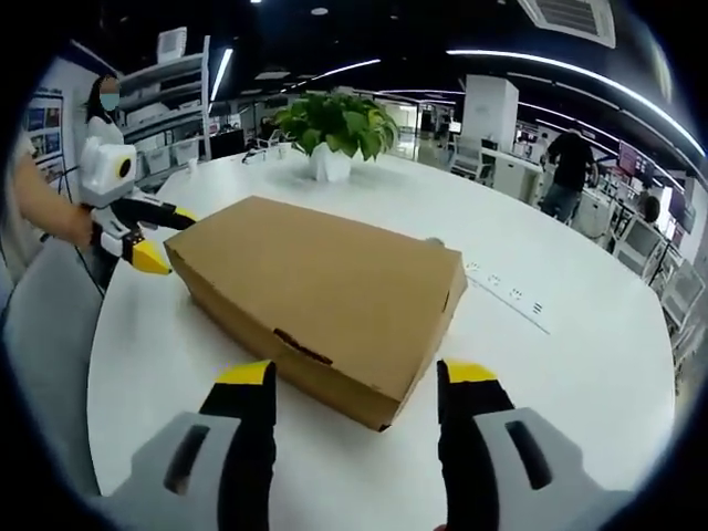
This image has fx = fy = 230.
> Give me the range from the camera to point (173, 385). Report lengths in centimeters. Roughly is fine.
16 cm.
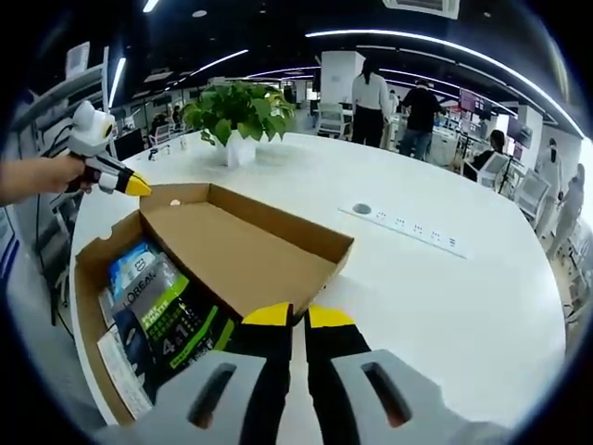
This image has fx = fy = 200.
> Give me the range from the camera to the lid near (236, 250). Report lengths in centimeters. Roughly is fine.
22 cm.
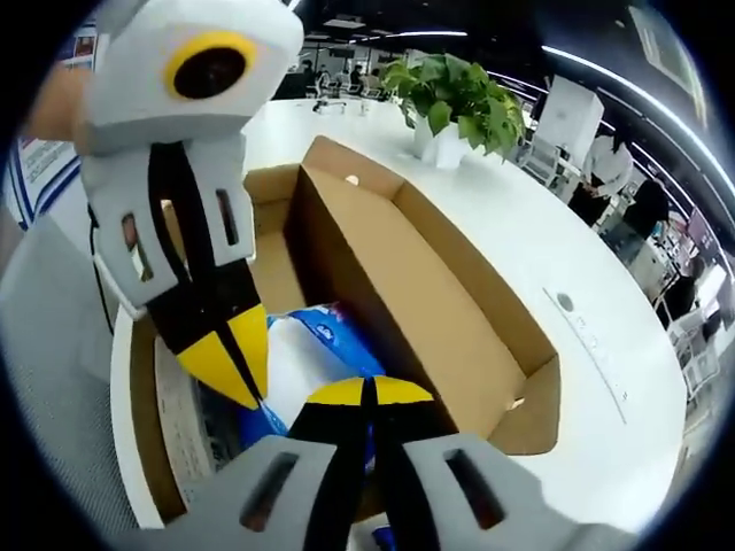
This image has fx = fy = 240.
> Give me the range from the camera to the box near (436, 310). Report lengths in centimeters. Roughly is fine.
17 cm.
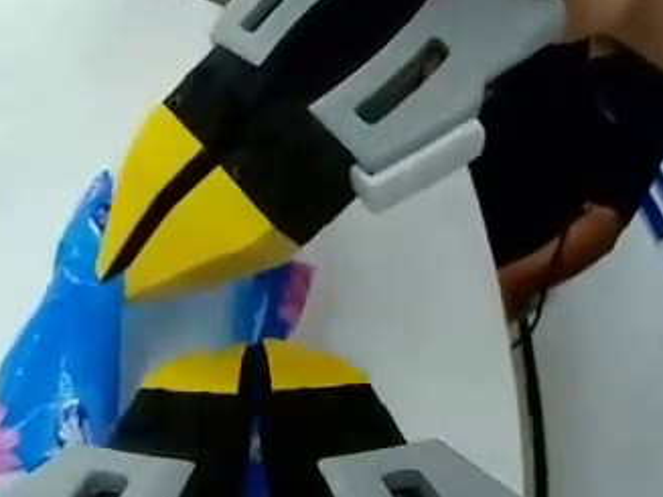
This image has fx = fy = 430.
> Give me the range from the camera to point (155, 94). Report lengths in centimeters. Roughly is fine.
26 cm.
